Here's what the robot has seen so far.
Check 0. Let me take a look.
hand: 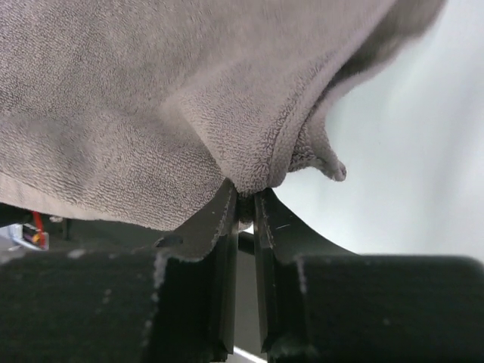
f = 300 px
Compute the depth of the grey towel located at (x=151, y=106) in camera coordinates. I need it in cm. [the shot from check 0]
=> 20.5
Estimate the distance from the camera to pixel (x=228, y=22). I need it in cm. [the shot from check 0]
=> 20.8
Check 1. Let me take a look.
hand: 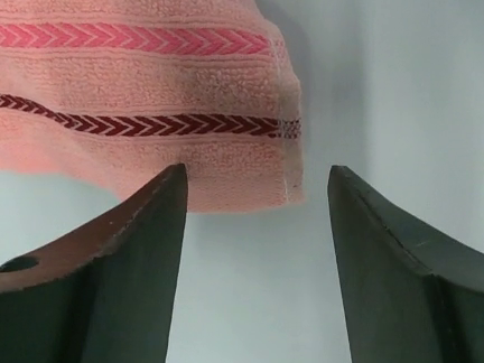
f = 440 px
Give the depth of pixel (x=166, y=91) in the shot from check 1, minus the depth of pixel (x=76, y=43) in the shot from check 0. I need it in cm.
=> -5.5
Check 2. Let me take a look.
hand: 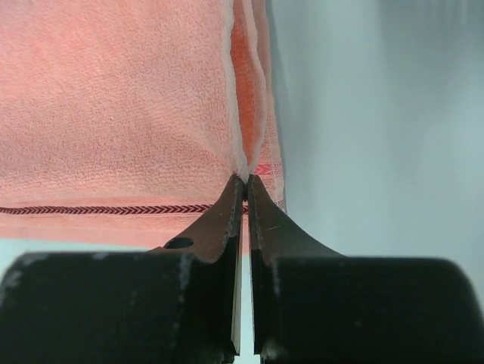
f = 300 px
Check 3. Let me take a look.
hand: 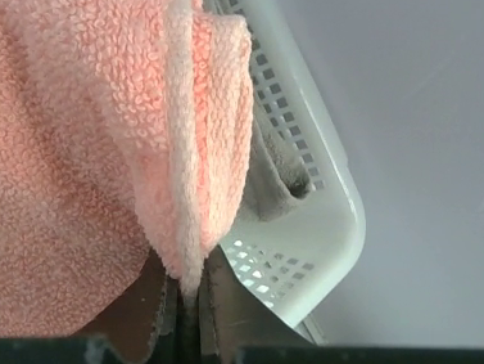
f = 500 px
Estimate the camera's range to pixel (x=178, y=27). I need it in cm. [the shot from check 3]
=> 13.8
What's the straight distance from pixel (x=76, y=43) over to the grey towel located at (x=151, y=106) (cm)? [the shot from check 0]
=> 7.5
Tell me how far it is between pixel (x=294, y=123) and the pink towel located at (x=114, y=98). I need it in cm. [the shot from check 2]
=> 12.3
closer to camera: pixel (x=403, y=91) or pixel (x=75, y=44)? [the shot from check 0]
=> pixel (x=75, y=44)
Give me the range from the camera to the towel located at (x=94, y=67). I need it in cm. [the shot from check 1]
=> 15.9
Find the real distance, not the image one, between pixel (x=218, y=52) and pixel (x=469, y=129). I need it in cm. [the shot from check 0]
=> 21.5
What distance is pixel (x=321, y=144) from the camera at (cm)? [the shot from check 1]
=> 17.9
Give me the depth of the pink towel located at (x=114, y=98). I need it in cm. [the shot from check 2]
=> 20.1
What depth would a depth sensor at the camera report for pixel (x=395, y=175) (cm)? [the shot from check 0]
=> 26.4
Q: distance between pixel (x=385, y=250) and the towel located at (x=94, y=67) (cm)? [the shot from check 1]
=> 12.1
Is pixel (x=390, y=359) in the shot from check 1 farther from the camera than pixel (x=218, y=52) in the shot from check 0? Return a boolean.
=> False
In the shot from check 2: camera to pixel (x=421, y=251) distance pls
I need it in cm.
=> 19.3
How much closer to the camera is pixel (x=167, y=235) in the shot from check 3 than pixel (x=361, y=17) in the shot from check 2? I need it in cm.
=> 4.9
